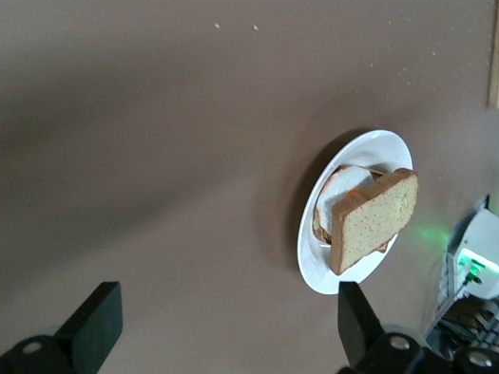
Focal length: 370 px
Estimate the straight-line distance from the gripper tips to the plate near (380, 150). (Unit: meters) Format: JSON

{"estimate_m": 0.361}

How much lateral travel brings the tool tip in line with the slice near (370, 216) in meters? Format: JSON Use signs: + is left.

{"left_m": -0.146}

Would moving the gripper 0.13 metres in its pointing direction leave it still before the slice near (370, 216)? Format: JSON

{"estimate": true}

